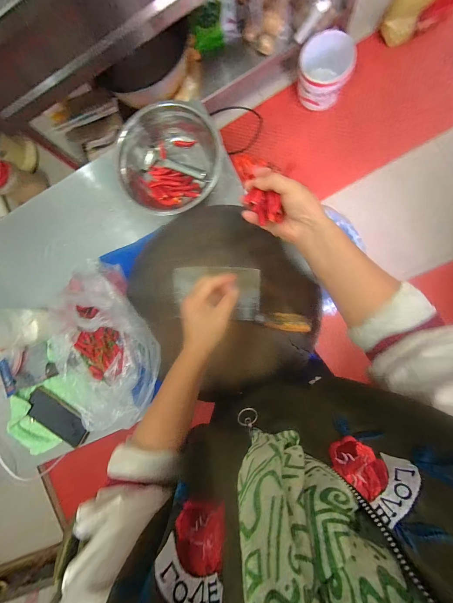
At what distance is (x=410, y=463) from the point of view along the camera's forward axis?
193 mm

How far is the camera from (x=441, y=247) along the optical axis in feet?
3.747

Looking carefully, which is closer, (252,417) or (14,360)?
(252,417)

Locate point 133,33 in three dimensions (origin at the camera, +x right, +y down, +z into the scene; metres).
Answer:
(-0.344, -0.996, 0.926)

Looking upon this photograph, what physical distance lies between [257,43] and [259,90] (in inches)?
7.42

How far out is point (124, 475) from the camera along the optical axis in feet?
0.944

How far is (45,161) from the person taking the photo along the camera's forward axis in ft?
4.644

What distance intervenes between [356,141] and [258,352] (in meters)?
1.359

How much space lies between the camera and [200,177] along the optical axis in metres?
0.495

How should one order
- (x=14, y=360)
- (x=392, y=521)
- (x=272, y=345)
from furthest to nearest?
(x=14, y=360) > (x=272, y=345) > (x=392, y=521)

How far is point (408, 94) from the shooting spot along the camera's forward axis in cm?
118.7

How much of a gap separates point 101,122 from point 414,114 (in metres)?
1.471

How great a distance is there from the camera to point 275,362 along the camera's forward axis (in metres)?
0.479

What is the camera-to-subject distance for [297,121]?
1.282m

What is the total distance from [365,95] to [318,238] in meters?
1.450

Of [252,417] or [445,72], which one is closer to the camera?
[252,417]

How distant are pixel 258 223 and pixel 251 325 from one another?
0.215 meters

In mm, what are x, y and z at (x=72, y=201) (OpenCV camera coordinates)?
(-377, -246, 613)

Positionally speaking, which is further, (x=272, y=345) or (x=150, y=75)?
(x=150, y=75)

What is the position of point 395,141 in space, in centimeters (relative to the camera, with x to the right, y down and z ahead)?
(83.0, -78.6, 122.3)

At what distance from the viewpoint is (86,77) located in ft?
3.276

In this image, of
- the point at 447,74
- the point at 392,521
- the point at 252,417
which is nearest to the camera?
the point at 392,521

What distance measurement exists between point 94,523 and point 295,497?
22.7cm
